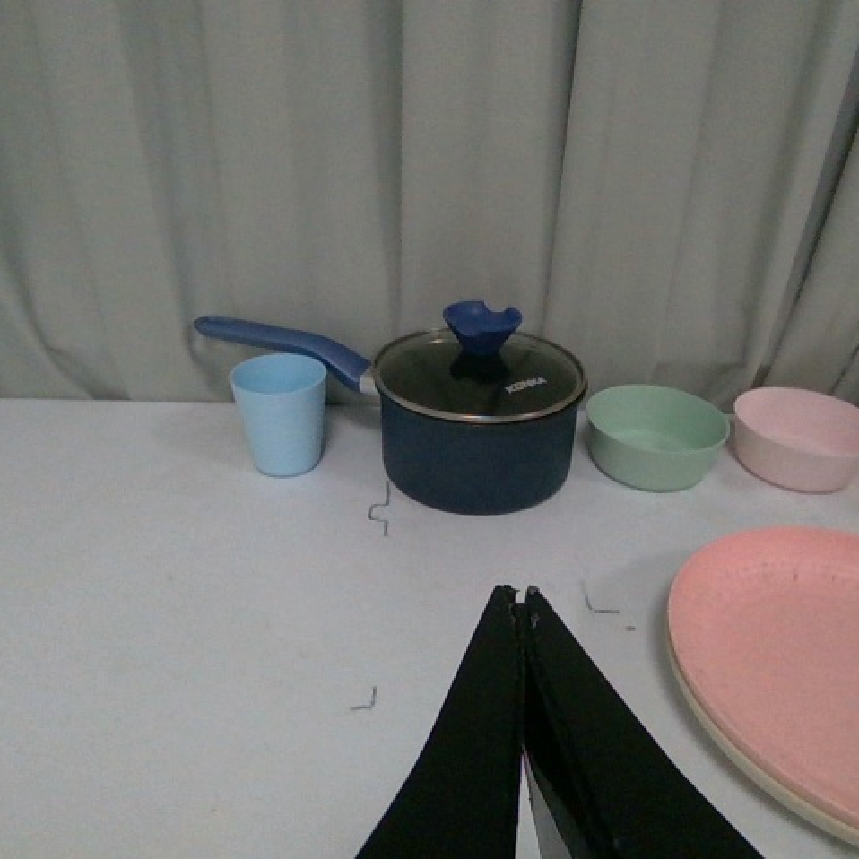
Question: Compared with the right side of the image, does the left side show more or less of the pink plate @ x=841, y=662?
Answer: Less.

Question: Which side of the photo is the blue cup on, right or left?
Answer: Left.

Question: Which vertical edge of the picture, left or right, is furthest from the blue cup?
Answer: Right.

